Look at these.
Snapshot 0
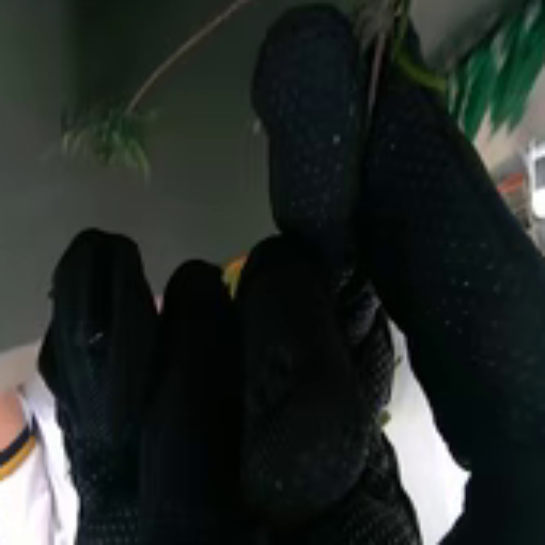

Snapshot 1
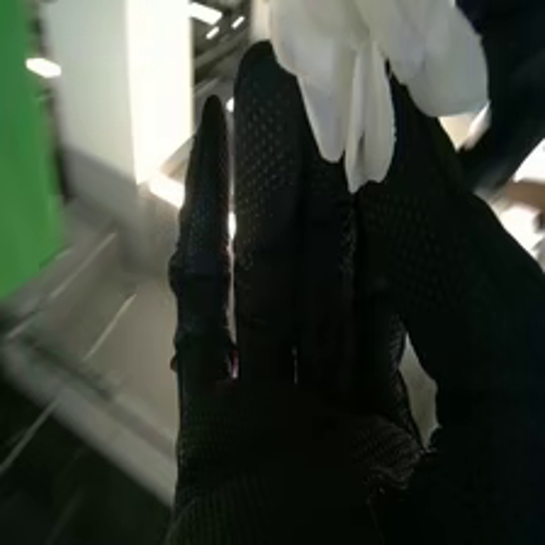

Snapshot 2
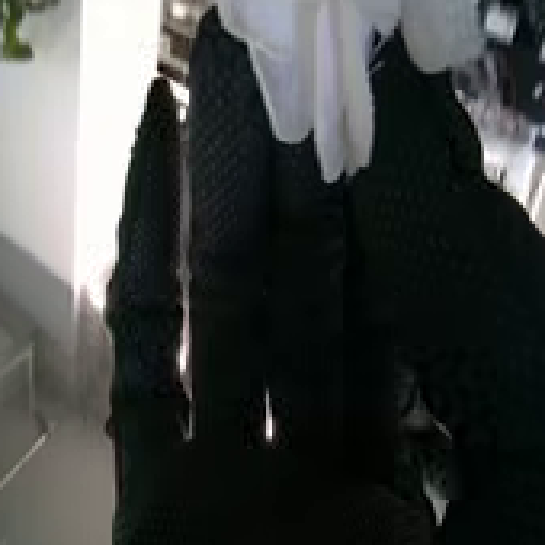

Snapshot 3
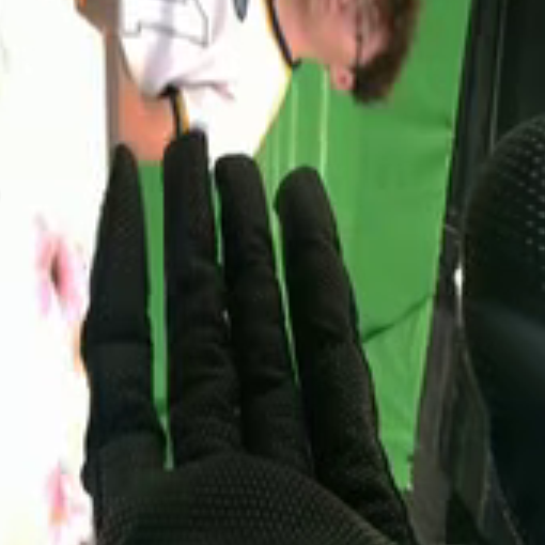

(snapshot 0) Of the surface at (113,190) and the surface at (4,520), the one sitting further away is the surface at (4,520).
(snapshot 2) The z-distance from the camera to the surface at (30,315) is 261.6 centimeters.
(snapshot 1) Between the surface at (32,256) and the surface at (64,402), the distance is 131.4 centimeters.
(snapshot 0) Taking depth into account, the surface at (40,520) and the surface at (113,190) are 62.9 centimeters apart.
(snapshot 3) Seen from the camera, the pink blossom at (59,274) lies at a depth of 29.1 centimeters.
